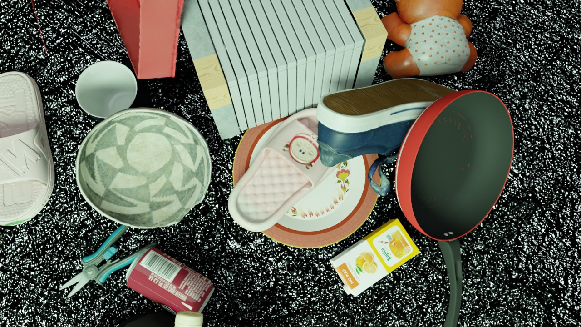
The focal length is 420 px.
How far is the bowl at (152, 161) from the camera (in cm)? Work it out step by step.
Edges: (76, 167), (211, 167)
Physical size parallel to the image plane ≈ 19.5 cm
Apparent size = 211 - 76 = 135 px
Distance from the camera = focal length * physical size / apparent size = 420 * 19.5 / 135 = 60.7 cm
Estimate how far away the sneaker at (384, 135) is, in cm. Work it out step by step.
Edges: (444, 86), (375, 191)
Physical size parallel to the image plane ≈ 18.9 cm
Apparent size = sqrt((444 - 375)^2 + (191 - 86)^2) = 126 px
Distance from the camera = focal length * physical size / apparent size = 420 * 18.9 / 126 = 63.0 cm
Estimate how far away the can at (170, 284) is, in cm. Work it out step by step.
Edges: (132, 262), (205, 305)
Physical size parallel to the image plane ≈ 12.1 cm
Apparent size = sqrt((205 - 132)^2 + (305 - 262)^2) = 85 px
Distance from the camera = focal length * physical size / apparent size = 420 * 12.1 / 85 = 59.8 cm
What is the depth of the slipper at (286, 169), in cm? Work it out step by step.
Edges: (230, 215), (317, 133)
Physical size parallel to the image plane ≈ 17.5 cm
Apparent size = sqrt((317 - 230)^2 + (215 - 133)^2) = 120 px
Distance from the camera = focal length * physical size / apparent size = 420 * 17.5 / 120 = 61.2 cm
